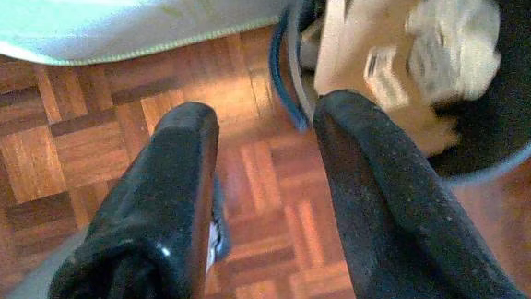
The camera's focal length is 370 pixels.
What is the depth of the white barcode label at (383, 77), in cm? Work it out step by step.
Actual span: about 9.0 cm
Opposite edges: (376, 47), (391, 108)
Span in pixels = sqrt((391 - 376)^2 + (108 - 47)^2) = 63 px
Distance from the camera = focal length * actual span / span in pixels = 370 * 9.0 / 63 = 52.9 cm
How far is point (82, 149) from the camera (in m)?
0.686
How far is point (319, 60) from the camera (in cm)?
49.1
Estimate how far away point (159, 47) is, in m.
0.648
